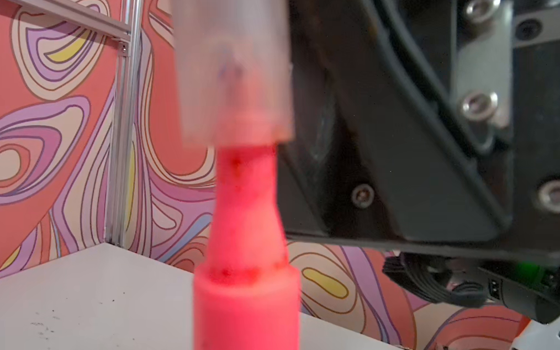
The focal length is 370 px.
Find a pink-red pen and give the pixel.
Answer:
(247, 346)

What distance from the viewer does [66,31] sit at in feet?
2.27

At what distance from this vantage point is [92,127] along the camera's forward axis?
78.3 centimetres

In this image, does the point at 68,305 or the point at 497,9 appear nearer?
the point at 497,9

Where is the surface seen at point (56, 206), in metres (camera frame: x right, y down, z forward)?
(-0.464, 0.061, 0.713)

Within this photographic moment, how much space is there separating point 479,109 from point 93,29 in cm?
81.4

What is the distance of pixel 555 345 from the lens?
33.8 centimetres

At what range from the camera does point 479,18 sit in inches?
3.28

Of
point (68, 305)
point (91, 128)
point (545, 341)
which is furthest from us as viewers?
point (91, 128)

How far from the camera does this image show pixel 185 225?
82.3 centimetres

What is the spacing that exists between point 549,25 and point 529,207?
46 mm

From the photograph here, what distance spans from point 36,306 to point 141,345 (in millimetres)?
188

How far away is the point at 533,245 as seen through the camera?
0.264ft

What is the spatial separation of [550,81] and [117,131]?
877mm

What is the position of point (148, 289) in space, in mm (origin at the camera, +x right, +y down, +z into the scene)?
(-244, 198, 646)

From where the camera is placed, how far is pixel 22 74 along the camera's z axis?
2.025 ft

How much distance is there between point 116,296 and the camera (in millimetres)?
601

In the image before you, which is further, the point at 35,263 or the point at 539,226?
the point at 35,263
